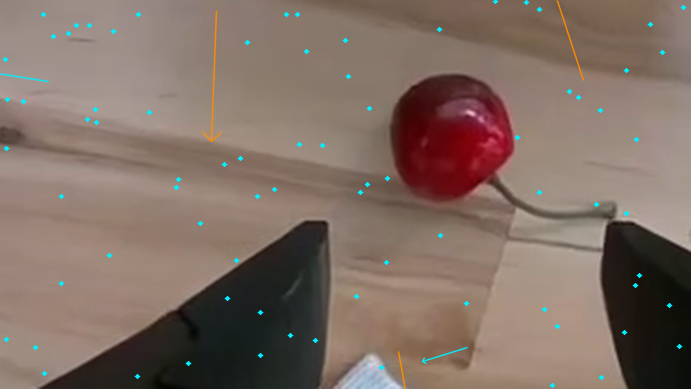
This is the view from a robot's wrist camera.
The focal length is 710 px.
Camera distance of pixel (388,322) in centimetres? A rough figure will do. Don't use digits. seventeen centimetres
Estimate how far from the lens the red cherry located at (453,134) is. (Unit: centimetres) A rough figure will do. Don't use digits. thirteen centimetres
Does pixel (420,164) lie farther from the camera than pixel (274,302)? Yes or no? yes
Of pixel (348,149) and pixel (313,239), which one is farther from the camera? pixel (348,149)
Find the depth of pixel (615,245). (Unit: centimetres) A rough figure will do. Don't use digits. ten centimetres
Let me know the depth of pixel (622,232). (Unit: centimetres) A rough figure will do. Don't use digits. ten centimetres
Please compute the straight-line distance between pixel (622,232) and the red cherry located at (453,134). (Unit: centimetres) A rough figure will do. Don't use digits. four centimetres
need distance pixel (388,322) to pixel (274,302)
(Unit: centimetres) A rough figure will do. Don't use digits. nine centimetres
